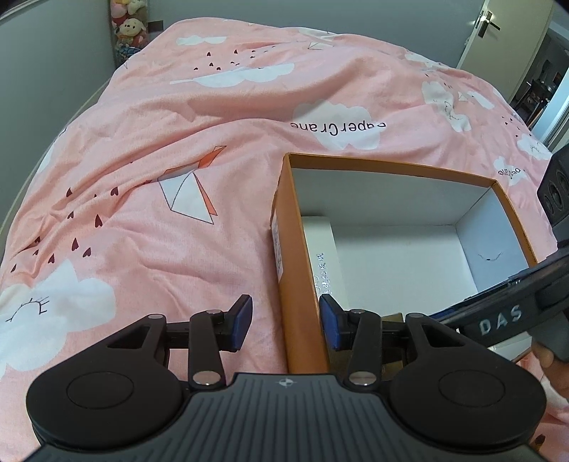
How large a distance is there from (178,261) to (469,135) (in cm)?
69.2

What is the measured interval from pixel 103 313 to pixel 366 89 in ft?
1.679

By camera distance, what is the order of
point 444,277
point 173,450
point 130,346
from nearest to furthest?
point 173,450
point 130,346
point 444,277

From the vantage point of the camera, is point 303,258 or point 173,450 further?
point 303,258

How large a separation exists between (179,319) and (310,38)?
0.809 m

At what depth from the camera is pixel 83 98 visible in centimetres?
114.1

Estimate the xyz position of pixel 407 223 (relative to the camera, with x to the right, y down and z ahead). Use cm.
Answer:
(16.7, -2.0, 33.2)

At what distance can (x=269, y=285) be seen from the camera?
247mm

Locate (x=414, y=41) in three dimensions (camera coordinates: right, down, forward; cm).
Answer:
(95.4, -143.9, 136.9)

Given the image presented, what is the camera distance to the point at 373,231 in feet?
1.062

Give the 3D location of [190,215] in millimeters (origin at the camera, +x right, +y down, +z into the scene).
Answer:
(-94, -22, 252)

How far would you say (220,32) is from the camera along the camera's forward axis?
0.593 metres

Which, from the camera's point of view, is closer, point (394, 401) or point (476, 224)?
point (394, 401)

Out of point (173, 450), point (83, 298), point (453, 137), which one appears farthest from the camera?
point (453, 137)

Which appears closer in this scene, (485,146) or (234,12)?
(485,146)

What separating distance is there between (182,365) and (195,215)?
14.4 centimetres

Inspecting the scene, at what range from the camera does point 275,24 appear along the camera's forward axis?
1.382 metres

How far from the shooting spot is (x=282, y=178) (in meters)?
0.221

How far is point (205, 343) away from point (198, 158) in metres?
0.264

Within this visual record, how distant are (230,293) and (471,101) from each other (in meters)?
1.040

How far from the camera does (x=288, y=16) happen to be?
1.332 metres

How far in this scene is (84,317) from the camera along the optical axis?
0.481 ft

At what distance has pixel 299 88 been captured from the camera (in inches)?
14.91
